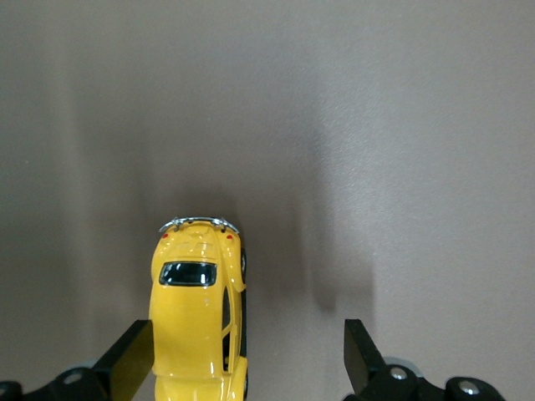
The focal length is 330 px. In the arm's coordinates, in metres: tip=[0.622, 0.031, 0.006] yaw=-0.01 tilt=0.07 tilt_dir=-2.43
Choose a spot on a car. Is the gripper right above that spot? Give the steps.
Car: pixel (198, 313)
Spot straight below the gripper: (253, 312)
Error right in the picture: about -0.021 m
Error up in the picture: about 0.016 m
Picture right, in the arm's axes = (cos(yaw), sin(yaw)) = (cos(-0.01), sin(-0.01)) = (1.000, -0.010)
Picture up, in the arm's axes = (-sin(yaw), cos(yaw)) = (0.010, 1.000)
Move = error right * picture right + error up * picture up = -0.021 * (1.000, -0.010) + 0.016 * (0.010, 1.000) = (-0.021, 0.016) m
New position = tip + move = (0.622, 0.031) + (-0.021, 0.016) = (0.601, 0.047) m
Length of the move = sqrt((-0.021)^2 + 0.016^2) = 0.026 m
Lined up (within 0.02 m)? 0.026 >= 0.02, so no
